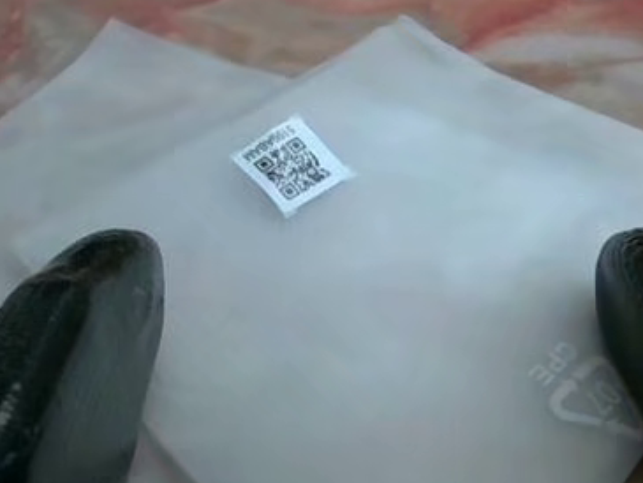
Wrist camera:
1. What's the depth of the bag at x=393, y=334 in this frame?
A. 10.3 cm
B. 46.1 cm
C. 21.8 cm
A
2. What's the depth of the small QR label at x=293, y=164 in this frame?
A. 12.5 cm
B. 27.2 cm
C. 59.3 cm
A
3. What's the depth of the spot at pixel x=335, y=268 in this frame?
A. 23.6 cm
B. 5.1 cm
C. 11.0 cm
C
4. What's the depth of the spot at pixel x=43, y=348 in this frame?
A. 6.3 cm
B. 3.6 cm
A
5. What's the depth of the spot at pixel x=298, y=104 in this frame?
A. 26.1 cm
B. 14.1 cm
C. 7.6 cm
B
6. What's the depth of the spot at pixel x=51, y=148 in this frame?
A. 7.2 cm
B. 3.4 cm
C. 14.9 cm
C
